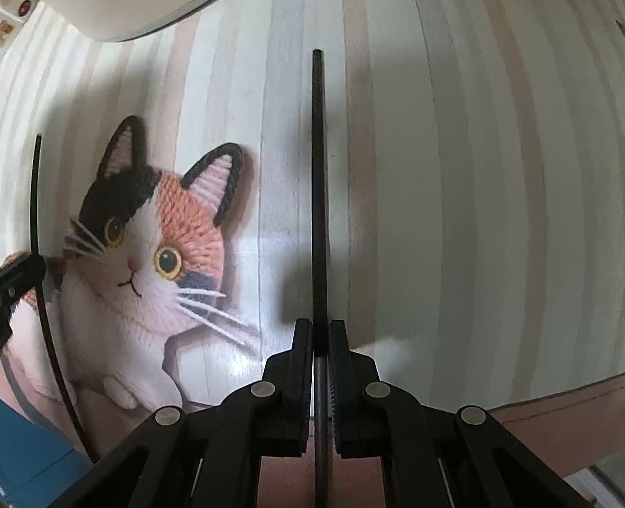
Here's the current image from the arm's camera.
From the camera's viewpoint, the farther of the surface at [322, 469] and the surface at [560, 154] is the surface at [322, 469].
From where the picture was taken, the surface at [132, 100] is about 0.150 m away.
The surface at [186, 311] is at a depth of 0.147 m.
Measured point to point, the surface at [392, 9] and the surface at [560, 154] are 0.117 m apart.
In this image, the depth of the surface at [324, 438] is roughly 0.133 m.
